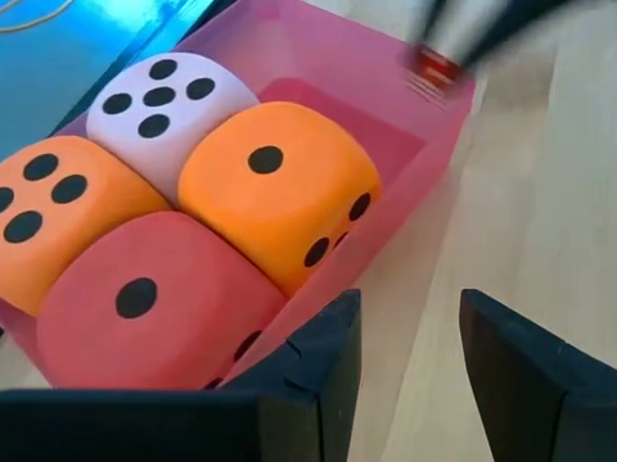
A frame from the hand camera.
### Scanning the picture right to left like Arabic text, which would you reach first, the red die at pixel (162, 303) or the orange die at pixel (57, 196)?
the red die

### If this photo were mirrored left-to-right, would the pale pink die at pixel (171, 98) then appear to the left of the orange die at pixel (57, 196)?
yes

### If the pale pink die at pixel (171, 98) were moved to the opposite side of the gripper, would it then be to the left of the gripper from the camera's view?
no

